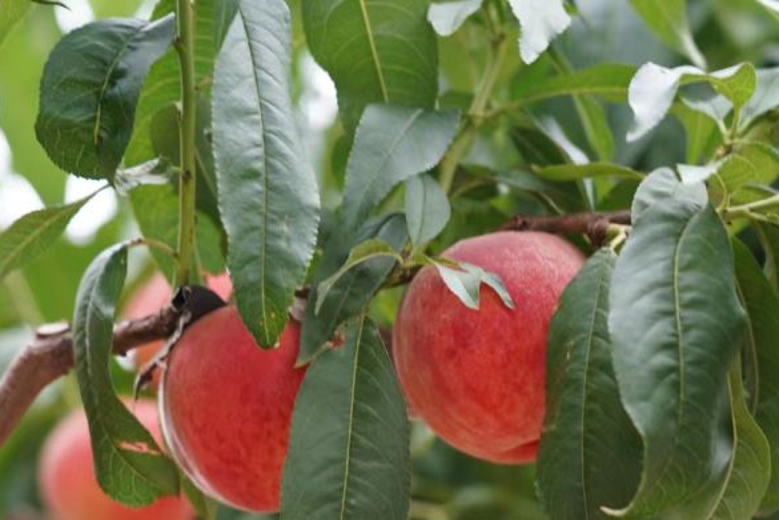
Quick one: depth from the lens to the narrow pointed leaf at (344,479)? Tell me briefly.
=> Roughly 74.4 centimetres.
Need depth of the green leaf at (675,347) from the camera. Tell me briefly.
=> Roughly 70.5 centimetres from the viewpoint.
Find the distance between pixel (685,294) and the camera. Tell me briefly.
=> 71.2 centimetres from the camera.
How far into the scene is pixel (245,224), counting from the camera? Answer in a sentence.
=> I'd estimate 70.9 centimetres.
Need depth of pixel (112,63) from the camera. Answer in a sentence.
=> Pixel (112,63) sits about 76.5 centimetres away.
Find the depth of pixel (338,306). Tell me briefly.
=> Estimated at 75.9 centimetres.
